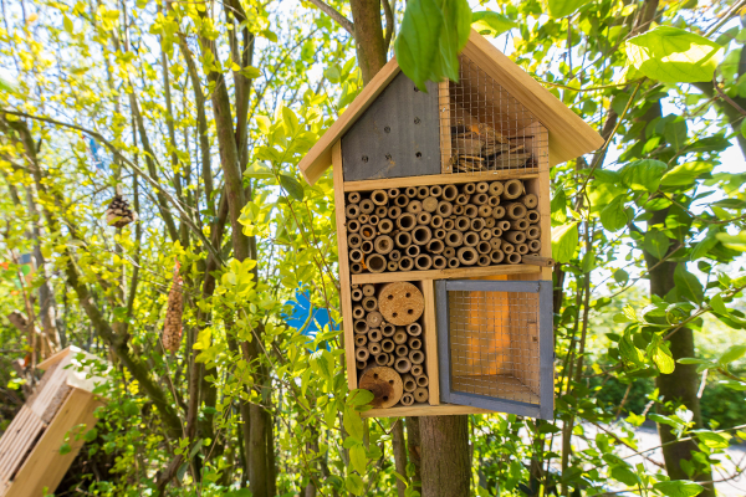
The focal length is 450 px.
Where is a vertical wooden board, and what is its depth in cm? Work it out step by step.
Location: (342, 266)
Edges: (337, 142), (352, 388)
Apparent size = sqrt((352 - 337)^2 + (388 - 142)^2) = 246 px
Physical size: about 26.2 cm
Distance = focal length * physical size / apparent size = 450 * 26.2 / 246 = 47.9 cm
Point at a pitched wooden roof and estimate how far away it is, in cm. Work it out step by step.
Location: (497, 70)
Edges: (321, 137), (577, 114)
Apparent size = sqrt((577 - 321)^2 + (137 - 114)^2) = 257 px
Physical size: about 25.9 cm
Distance = focal length * physical size / apparent size = 450 * 25.9 / 257 = 45.4 cm
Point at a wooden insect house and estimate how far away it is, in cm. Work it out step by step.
Location: (449, 236)
Edges: (445, 411), (471, 35)
Apparent size = sqrt((471 - 445)^2 + (411 - 35)^2) = 377 px
Physical size: about 40.2 cm
Distance = focal length * physical size / apparent size = 450 * 40.2 / 377 = 48.0 cm
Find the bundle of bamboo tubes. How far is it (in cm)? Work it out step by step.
Location: (442, 226)
Edges: (347, 231), (538, 221)
Apparent size = sqrt((538 - 347)^2 + (231 - 221)^2) = 191 px
Physical size: about 20.3 cm
Distance = focal length * physical size / apparent size = 450 * 20.3 / 191 = 47.8 cm
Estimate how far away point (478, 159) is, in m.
0.474
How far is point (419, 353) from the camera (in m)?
0.490
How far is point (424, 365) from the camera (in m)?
0.492
